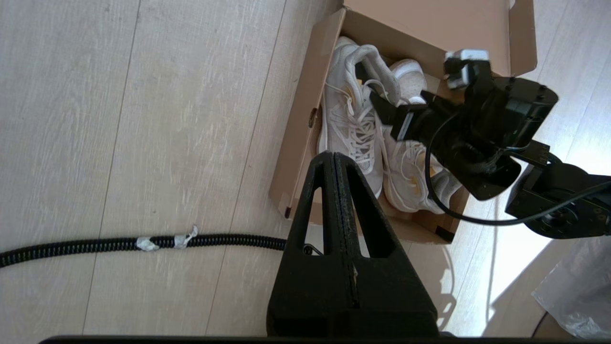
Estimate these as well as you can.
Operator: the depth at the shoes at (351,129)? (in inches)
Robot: 20.3
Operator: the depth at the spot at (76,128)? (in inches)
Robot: 18.0
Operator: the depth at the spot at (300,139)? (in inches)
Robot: 18.5
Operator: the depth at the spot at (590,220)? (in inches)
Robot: 12.4
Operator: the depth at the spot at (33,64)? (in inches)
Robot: 16.7
